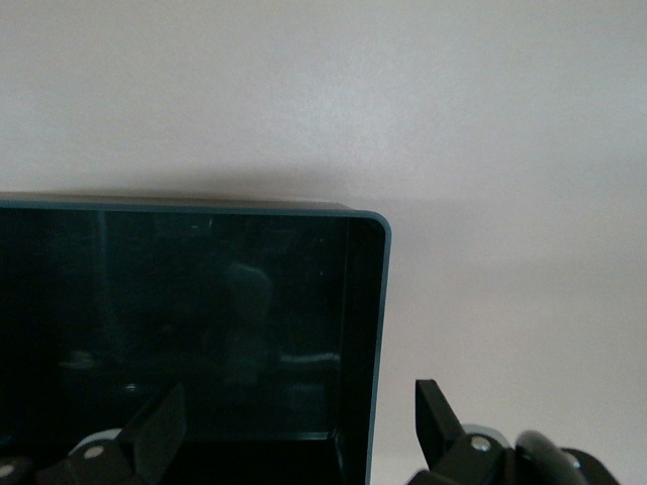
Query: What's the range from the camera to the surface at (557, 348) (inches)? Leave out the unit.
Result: 14
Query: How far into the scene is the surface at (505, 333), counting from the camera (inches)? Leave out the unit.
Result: 14
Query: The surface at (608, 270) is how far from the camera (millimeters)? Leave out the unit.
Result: 352
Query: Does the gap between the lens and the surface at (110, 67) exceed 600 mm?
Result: no
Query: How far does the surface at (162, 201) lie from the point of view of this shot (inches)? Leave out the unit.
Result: 12
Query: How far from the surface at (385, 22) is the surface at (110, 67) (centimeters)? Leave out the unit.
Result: 21
